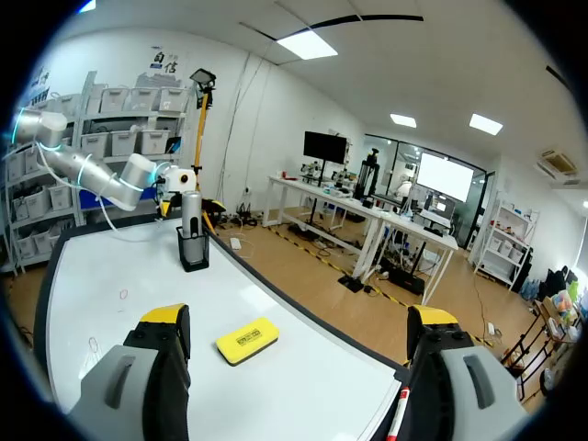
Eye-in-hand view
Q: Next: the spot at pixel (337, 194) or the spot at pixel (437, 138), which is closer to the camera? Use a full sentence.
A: Between the spot at pixel (337, 194) and the spot at pixel (437, 138), the one more in the foreground is the spot at pixel (337, 194).
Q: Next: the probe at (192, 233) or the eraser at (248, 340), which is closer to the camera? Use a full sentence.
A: Between the probe at (192, 233) and the eraser at (248, 340), the one more in the foreground is the eraser.
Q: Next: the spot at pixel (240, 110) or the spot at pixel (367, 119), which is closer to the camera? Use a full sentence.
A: Between the spot at pixel (240, 110) and the spot at pixel (367, 119), the one more in the foreground is the spot at pixel (240, 110).
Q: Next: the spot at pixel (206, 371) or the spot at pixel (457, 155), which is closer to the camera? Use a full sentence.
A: Between the spot at pixel (206, 371) and the spot at pixel (457, 155), the one more in the foreground is the spot at pixel (206, 371).
